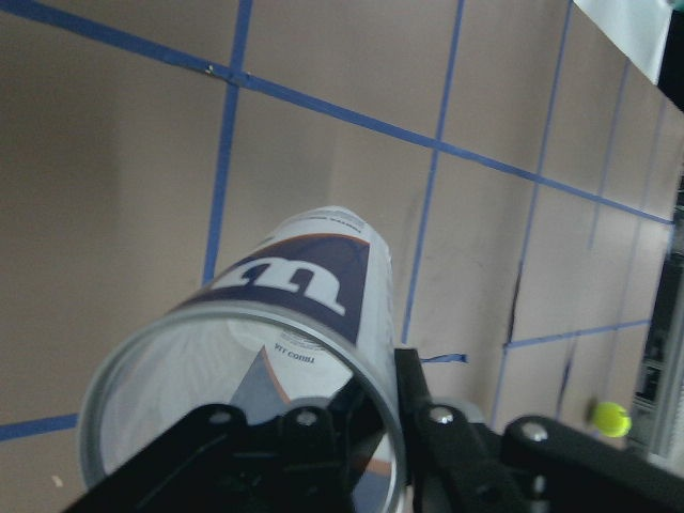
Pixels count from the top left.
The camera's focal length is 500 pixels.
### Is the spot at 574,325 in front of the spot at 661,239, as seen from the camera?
Yep

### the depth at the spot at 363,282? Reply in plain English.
Close to 7.3 inches.

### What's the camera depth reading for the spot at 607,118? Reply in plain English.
Close to 31.8 inches.

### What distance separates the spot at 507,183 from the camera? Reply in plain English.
Roughly 25.1 inches from the viewpoint.

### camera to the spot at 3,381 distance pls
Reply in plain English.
The camera is 11.5 inches from the spot at 3,381.

